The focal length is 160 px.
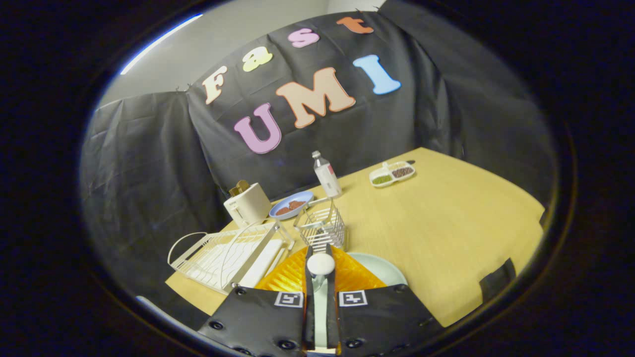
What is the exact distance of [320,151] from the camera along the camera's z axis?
0.874 meters

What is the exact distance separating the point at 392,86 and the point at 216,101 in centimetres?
115.8

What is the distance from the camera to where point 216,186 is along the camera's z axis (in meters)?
0.997

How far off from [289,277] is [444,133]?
92.5cm

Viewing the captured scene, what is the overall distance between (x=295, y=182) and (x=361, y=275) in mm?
920

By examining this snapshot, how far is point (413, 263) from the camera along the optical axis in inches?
7.42

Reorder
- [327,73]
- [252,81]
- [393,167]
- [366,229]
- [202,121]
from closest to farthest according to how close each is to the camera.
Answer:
[366,229]
[393,167]
[327,73]
[252,81]
[202,121]

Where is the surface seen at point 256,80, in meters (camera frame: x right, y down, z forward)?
(-0.414, -0.759, 0.751)

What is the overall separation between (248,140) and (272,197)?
463mm

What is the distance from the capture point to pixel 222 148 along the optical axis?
958 millimetres

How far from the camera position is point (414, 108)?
24.91 inches

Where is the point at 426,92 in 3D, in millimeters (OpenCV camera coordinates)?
(548, -558, 579)

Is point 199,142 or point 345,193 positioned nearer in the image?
point 345,193

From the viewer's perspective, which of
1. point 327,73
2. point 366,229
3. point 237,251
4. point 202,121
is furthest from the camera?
point 202,121

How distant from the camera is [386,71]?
0.601 meters

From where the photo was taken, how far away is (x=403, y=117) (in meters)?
0.672

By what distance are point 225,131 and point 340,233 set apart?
3.507ft

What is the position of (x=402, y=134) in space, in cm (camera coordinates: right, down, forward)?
(40.3, -29.3, 70.5)

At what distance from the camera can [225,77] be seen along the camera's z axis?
0.755 meters

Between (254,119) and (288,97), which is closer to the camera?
(288,97)

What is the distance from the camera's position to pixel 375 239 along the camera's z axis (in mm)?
287

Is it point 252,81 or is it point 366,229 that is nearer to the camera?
point 366,229

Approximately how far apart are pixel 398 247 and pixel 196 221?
1.079 m
